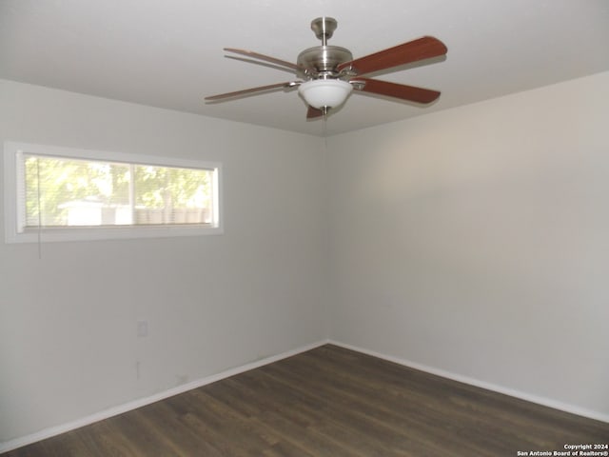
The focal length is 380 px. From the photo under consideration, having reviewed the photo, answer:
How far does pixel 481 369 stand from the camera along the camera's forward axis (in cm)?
325

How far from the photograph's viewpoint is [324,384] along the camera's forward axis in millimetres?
3393

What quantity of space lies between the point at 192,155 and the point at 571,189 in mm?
3031

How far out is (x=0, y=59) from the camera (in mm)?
2166

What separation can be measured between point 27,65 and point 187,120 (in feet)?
4.09

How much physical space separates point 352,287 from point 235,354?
1468mm

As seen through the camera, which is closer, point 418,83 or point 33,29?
point 33,29

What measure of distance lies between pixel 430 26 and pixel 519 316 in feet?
7.64

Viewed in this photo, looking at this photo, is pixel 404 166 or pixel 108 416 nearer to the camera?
pixel 108 416

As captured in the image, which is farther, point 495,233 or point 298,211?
point 298,211

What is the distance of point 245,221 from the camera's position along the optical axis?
12.3 feet

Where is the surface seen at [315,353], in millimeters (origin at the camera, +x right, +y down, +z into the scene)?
(121, 1381, 4164)

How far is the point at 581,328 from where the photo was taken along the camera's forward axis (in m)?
2.72

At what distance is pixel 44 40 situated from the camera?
1.95 m

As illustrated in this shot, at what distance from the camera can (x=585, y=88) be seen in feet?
8.70

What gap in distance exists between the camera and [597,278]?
8.70 ft

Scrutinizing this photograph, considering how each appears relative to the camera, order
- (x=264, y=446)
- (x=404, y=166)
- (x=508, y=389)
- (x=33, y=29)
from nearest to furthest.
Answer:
(x=33, y=29), (x=264, y=446), (x=508, y=389), (x=404, y=166)

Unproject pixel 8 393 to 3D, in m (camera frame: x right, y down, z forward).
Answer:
(-1.95, 1.09, 2.48)

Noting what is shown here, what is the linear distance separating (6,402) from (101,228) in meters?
1.27

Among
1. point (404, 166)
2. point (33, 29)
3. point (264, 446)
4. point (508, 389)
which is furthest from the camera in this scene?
point (404, 166)

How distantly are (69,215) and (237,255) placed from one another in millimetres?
1450

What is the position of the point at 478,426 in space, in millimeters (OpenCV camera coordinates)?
(1213, 1379, 2635)

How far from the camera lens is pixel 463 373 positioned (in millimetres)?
3359
